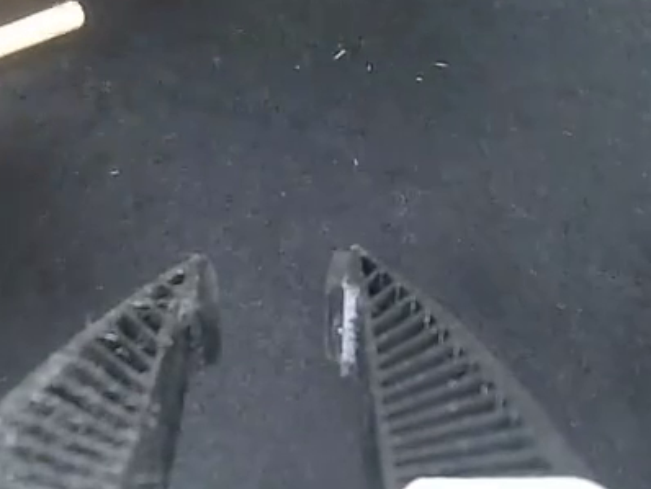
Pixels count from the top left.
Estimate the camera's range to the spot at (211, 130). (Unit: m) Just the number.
0.180
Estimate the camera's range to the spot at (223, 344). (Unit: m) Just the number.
0.175
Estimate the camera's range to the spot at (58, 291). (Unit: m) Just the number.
0.170
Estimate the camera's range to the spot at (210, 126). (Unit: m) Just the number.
0.180
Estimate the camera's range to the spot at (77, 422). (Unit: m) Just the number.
0.093
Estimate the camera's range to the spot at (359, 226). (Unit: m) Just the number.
0.184
